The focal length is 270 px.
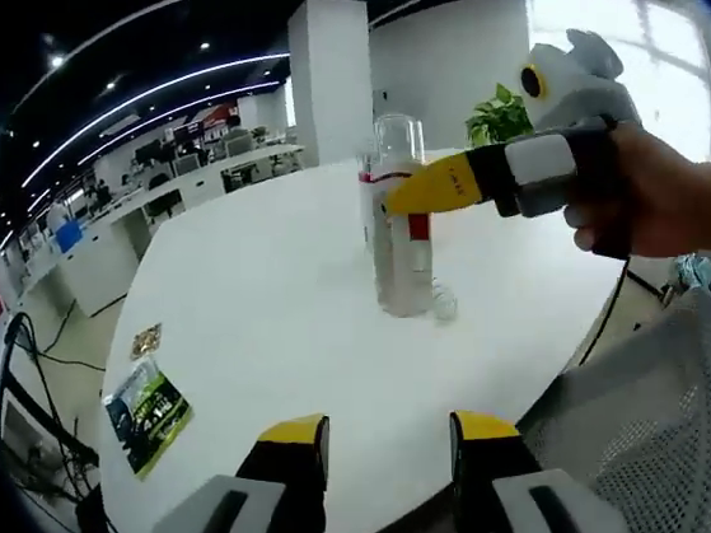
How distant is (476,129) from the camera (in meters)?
0.975

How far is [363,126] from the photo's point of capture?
8.974 feet

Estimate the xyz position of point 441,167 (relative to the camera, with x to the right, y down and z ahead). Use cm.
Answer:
(3.9, -4.7, 11.5)

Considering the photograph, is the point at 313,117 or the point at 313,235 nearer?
the point at 313,235

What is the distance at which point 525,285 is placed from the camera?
0.318 m

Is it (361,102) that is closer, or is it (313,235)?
(313,235)

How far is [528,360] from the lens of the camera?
21.9 cm

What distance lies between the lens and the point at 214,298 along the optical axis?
1.252 ft

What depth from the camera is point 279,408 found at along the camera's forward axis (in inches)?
8.54

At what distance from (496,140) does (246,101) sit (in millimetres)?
5735

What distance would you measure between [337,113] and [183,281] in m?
2.674

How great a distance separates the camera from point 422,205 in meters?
0.127

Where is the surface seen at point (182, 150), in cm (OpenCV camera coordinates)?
(-301.8, -205.2, 362.9)

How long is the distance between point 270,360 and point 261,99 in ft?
20.552

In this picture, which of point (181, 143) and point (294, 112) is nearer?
point (294, 112)

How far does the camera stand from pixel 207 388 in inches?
9.47

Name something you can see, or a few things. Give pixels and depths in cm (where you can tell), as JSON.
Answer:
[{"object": "mesh chair", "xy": [653, 443]}, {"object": "round white table", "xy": [271, 290], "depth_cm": 37.8}, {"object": "booklet", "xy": [144, 405]}, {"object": "white spray bottle", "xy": [400, 233], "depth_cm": 14.4}]

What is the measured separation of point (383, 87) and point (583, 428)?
13.059 feet
